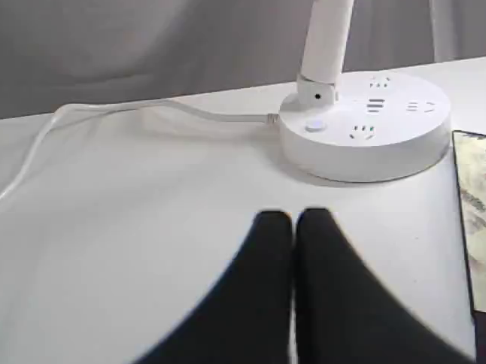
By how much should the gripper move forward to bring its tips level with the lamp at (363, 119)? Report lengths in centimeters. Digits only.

40.8

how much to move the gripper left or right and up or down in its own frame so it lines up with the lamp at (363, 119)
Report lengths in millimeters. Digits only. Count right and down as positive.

[68, 139]

